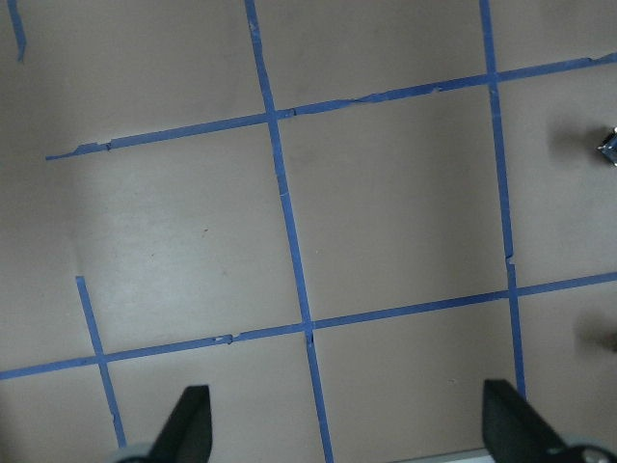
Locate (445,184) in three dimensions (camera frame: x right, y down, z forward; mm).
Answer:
(149, -52, 493)

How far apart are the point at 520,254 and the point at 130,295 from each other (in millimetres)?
446

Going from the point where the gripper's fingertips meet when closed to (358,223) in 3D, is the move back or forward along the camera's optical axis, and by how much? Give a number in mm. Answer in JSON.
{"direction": "forward", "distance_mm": 341}

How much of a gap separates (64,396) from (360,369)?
14.01 inches

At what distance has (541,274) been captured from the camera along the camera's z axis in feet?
1.677

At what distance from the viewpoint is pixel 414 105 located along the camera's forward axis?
0.479 meters

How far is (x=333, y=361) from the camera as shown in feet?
1.735

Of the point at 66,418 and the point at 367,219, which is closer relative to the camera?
the point at 367,219

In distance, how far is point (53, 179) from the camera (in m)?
0.492

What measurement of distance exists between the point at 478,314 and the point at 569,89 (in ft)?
0.868

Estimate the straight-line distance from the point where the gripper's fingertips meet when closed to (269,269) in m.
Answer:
0.355

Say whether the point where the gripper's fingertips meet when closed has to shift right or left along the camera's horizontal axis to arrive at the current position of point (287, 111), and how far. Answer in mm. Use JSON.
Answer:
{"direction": "left", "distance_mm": 36}

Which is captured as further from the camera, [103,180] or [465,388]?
[465,388]

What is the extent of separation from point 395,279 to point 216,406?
263mm

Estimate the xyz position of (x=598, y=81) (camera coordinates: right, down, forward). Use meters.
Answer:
(0.306, -0.160, 0.475)

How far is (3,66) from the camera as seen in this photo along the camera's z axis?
0.472 metres

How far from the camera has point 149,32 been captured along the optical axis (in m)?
0.466

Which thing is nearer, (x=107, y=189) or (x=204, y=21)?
(x=204, y=21)

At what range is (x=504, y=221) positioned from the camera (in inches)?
19.71

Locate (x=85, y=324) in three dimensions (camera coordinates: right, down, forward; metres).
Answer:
(-0.262, 0.108, 0.520)

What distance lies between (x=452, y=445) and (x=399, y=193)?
0.317 meters

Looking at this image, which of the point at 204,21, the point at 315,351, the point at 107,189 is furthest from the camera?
the point at 315,351

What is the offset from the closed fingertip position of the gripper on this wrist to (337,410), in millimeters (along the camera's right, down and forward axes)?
(21, 158, 379)

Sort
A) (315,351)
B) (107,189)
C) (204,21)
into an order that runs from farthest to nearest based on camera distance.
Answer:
1. (315,351)
2. (107,189)
3. (204,21)

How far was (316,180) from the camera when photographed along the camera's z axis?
1.616 ft

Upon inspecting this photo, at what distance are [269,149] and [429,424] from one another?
1.243 feet

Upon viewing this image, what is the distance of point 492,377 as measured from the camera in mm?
533
